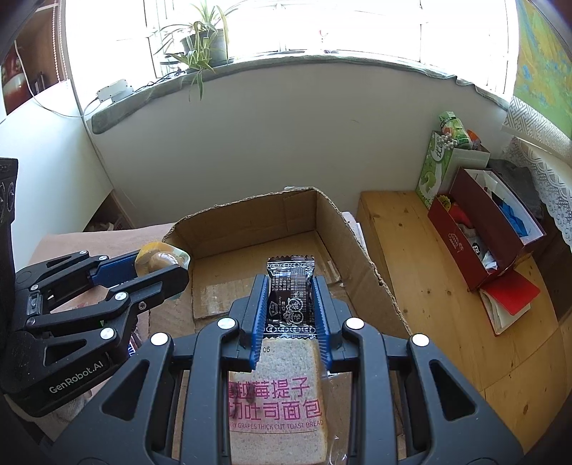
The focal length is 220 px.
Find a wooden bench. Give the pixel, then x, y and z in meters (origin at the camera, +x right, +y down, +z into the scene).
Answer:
(429,271), at (0.368, 0.121, 0.479)

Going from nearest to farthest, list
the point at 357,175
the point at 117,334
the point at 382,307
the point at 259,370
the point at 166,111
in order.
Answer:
the point at 117,334 < the point at 259,370 < the point at 382,307 < the point at 166,111 < the point at 357,175

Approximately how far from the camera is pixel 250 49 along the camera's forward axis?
93.8cm

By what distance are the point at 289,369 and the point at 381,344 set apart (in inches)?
3.14

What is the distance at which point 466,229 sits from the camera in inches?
18.28

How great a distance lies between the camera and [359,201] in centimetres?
74.3

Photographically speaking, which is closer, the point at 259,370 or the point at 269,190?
the point at 259,370

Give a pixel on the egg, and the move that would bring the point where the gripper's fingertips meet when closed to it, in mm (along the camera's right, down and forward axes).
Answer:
(157, 259), offset (-86, -15, -5)

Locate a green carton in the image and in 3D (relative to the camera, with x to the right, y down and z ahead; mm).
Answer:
[435, 167], at (461, -178, 556)

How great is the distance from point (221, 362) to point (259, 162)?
629 mm

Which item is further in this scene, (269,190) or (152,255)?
(269,190)

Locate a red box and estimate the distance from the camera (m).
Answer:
[475, 229], 0.447 m

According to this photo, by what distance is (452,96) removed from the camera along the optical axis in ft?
1.436

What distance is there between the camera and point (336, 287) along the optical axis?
20.6 cm

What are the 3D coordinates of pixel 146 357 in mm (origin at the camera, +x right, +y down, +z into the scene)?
(-48, 44, 53)

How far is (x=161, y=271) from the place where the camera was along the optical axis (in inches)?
4.34

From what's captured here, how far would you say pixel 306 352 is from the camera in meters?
0.126

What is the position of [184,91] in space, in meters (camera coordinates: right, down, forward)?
(-0.281, -0.364, 0.470)

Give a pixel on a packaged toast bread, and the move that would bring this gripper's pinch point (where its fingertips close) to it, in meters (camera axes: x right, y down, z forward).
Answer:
[277, 397], offset (-0.008, 0.071, -0.023)

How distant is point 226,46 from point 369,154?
0.512 meters

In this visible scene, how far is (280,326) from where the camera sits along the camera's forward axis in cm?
10.2

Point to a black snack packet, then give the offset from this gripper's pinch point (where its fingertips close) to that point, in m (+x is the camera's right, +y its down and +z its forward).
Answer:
(290, 293), offset (0.001, -0.001, -0.017)

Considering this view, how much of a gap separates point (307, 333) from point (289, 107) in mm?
561
